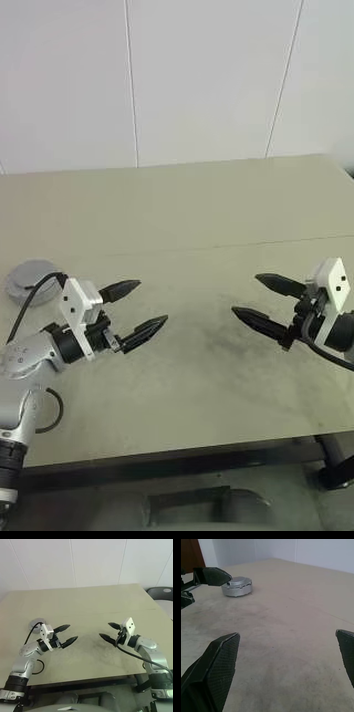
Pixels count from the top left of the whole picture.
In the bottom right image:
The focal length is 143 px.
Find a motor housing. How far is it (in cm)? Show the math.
Location: (237, 586)
Edges: (221, 589), (251, 584)
Apparent size = sqrt((251 - 221)^2 + (589 - 584)^2) = 30 px
True size ≈ 7.8 cm
Depth = focal length * true size / apparent size = 143 * 7.8 / 30 = 37.2 cm
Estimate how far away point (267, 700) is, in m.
0.15
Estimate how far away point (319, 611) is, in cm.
30.7
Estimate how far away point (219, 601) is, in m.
0.36
